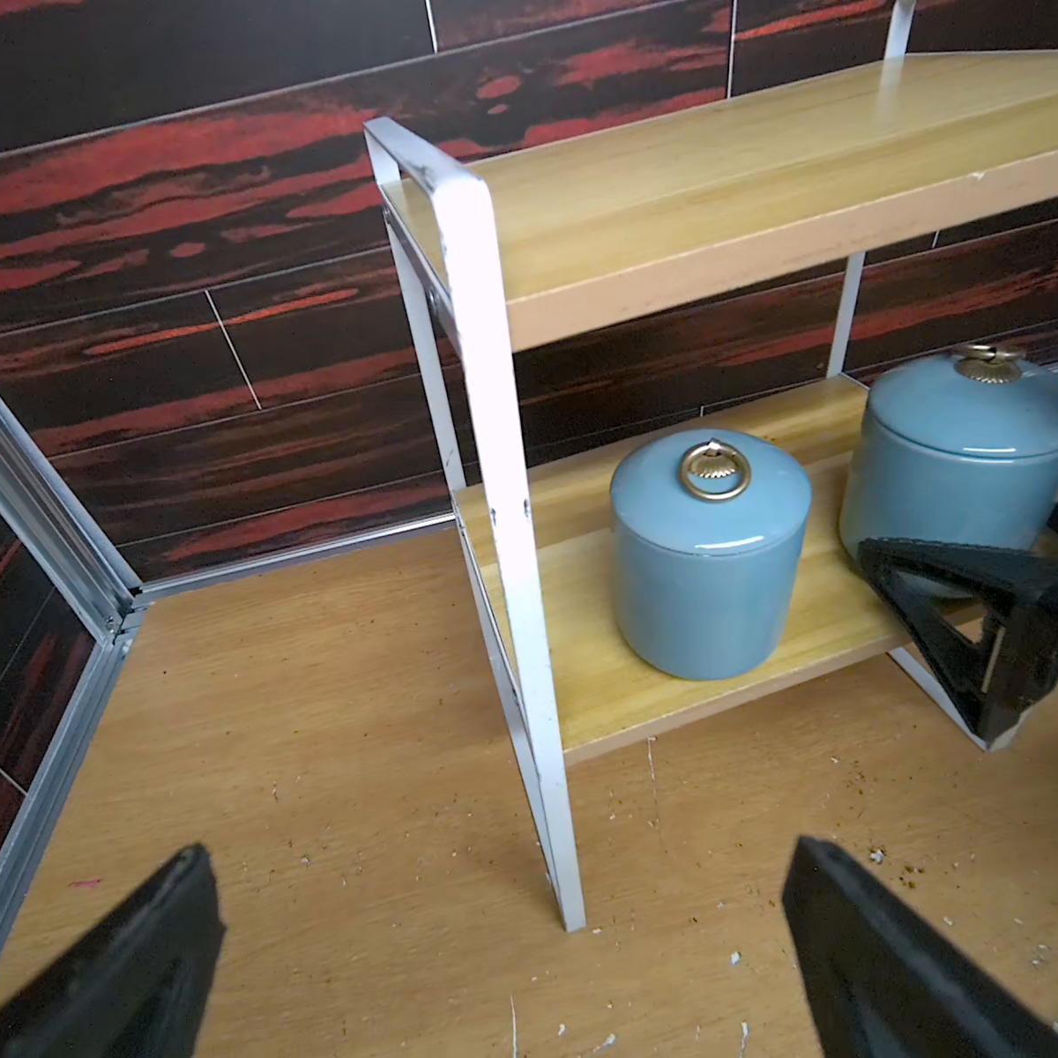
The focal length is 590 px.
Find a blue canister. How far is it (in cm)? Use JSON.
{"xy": [706, 494], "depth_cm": 21.2}
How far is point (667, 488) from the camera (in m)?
0.22
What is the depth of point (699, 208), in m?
0.17
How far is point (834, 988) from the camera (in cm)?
7.7
